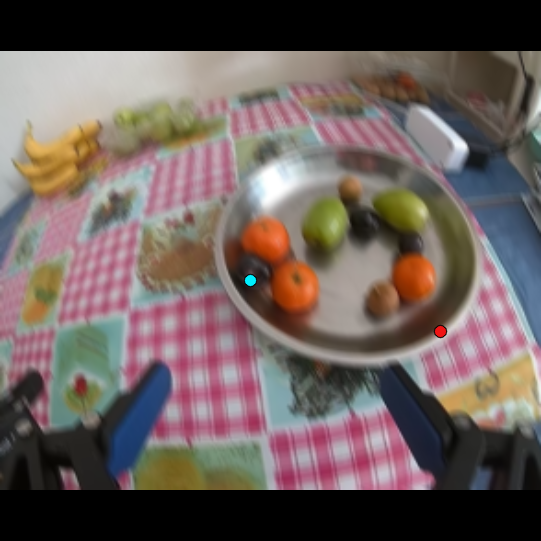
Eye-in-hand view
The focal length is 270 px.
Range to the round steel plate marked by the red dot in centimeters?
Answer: 15.1
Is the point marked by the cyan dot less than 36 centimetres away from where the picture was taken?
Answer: Yes.
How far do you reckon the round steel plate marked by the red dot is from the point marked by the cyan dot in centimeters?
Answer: 14.3
